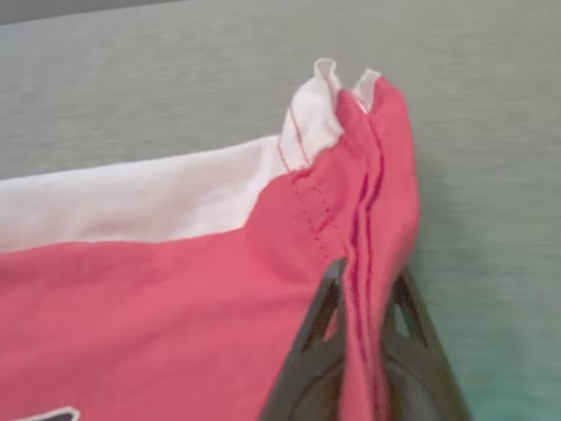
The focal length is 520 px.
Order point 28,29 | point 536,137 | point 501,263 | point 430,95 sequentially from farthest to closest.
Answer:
point 28,29
point 430,95
point 536,137
point 501,263

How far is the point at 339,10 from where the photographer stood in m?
0.231

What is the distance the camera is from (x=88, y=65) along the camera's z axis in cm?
23.2

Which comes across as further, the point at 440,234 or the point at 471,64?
the point at 471,64

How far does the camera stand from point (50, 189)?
0.572 ft

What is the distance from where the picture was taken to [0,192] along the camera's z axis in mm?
176

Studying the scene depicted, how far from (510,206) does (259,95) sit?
0.100 meters

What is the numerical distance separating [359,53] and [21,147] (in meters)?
0.129

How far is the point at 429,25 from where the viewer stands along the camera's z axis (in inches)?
8.35

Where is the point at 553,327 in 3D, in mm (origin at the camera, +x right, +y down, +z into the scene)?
(68, 29, 121)

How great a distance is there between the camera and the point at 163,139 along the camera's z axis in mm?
189

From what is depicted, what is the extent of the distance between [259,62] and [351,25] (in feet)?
0.143

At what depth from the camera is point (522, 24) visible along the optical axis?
20.3cm

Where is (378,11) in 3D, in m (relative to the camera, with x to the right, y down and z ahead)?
(0.043, -0.087, 0.226)

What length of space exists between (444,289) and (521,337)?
23 mm

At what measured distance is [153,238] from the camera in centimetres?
16.3

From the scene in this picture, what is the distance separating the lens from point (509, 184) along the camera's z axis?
0.151 m

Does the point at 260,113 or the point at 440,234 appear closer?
the point at 440,234

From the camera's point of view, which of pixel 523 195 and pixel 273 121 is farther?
pixel 273 121

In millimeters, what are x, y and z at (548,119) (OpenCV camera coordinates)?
(90, -31, 165)

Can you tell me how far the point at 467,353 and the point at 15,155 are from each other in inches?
6.58

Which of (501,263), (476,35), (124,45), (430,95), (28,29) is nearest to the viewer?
(501,263)

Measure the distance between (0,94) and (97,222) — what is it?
0.323ft
